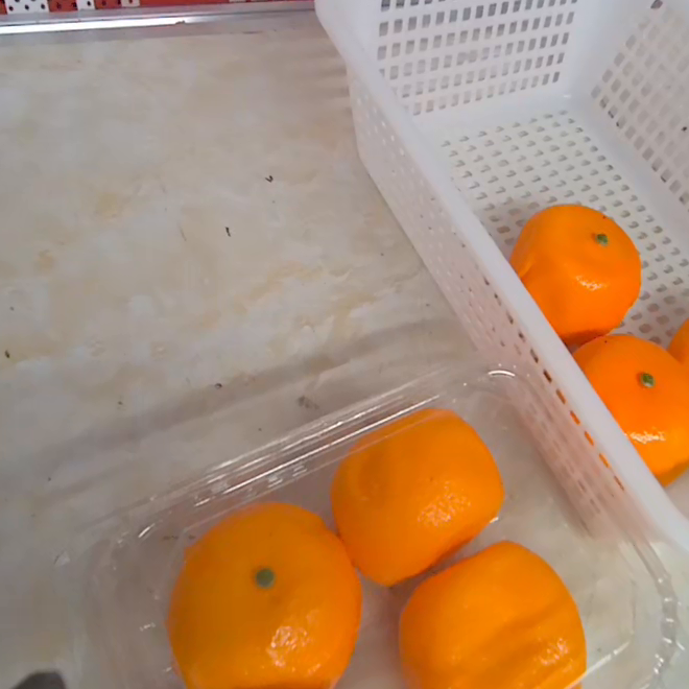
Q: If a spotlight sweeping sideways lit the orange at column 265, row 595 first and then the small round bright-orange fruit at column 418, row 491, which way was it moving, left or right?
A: right
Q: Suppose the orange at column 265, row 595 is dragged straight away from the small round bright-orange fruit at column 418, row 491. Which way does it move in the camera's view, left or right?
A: left
